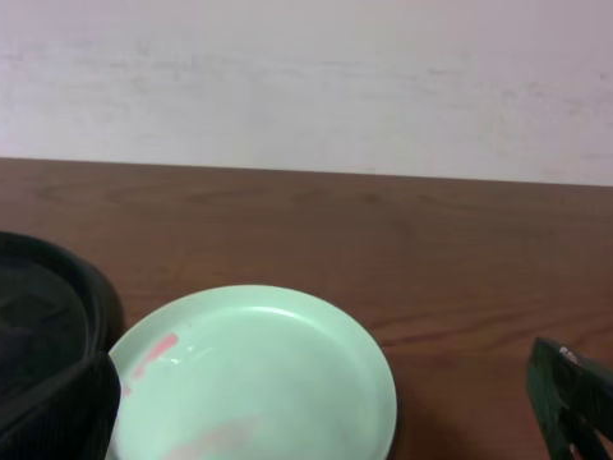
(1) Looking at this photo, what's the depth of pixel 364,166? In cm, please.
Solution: 61.9 cm
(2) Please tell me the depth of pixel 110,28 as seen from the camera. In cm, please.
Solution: 52.0 cm
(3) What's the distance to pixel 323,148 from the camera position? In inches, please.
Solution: 23.8 in
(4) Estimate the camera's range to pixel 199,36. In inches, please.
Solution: 20.7 in
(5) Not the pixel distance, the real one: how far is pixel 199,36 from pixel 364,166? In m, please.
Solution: 0.286 m
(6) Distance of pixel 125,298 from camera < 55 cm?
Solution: yes
